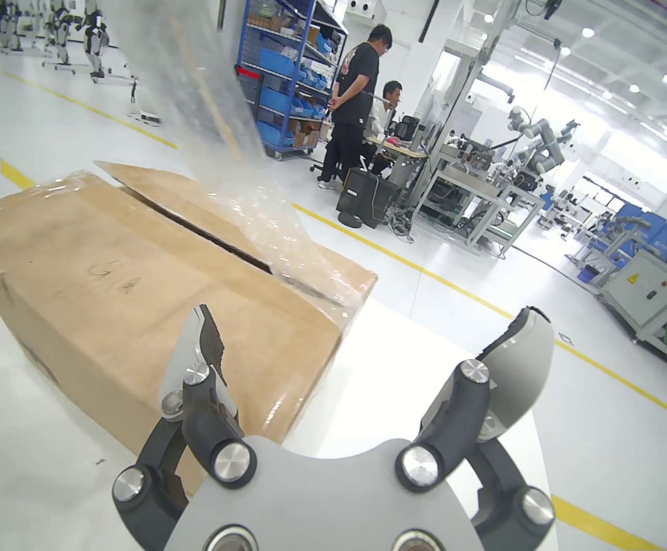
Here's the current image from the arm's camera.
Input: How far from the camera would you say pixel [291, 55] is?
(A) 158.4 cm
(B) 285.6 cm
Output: B
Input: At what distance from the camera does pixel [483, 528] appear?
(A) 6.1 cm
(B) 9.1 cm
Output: A
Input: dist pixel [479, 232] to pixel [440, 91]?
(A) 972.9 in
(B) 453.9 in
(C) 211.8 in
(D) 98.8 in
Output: D
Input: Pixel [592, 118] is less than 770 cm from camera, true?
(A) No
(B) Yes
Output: B
